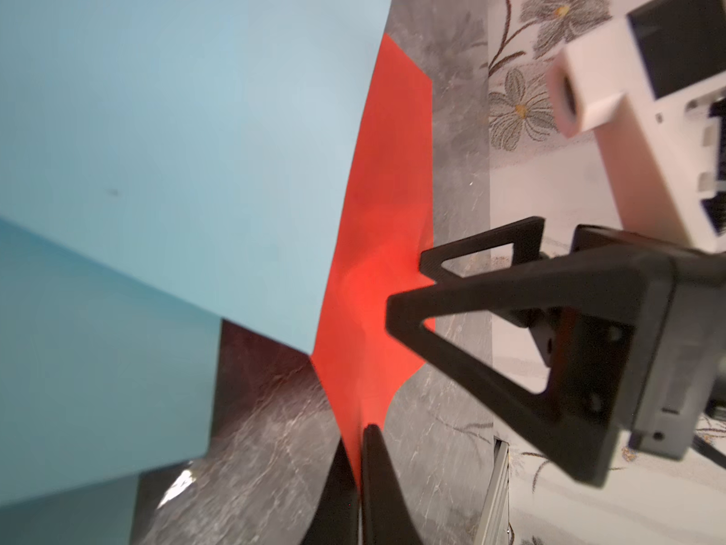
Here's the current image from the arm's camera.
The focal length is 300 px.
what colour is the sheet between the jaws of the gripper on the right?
red-orange
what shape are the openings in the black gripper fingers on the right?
They're roughly triangular cutouts.
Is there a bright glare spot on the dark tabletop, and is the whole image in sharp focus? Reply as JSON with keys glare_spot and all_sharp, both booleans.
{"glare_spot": true, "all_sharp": false}
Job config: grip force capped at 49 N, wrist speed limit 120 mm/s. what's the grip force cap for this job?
49 N
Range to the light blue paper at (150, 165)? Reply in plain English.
The light blue paper at (150, 165) sits about 62 millimetres away.
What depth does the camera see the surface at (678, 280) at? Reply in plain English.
The depth is 73 millimetres.
